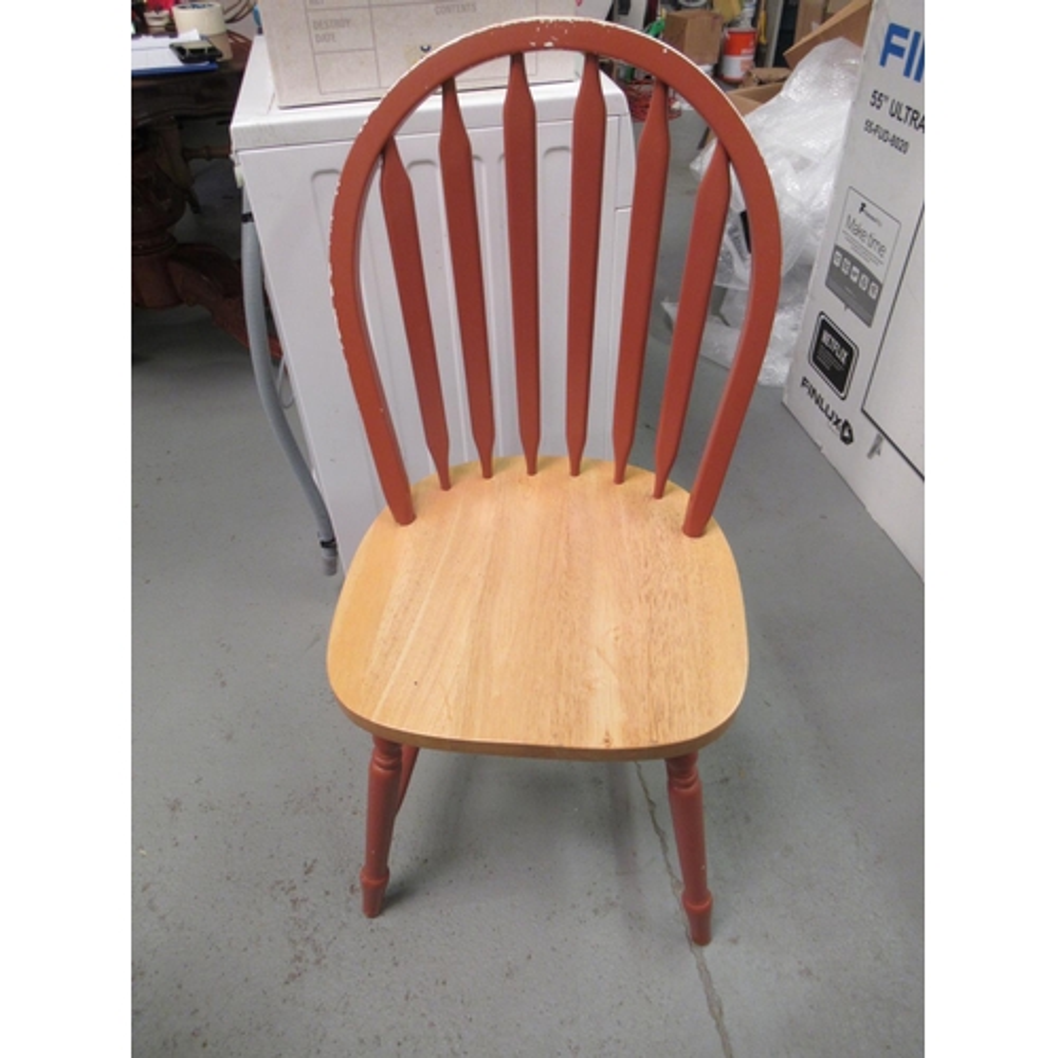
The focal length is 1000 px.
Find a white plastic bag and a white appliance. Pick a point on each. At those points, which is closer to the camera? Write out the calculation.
White plastic bag: pixel (798, 195), depth ≈ 179.7 cm
White appliance: pixel (303, 274), depth ≈ 117.3 cm
Compare the depths: 117.3 < 179.7
Closer: white appliance
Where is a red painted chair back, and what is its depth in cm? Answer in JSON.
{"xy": [580, 257], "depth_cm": 100.8}
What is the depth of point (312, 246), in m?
1.158
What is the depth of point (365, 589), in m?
1.030
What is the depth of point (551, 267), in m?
1.225
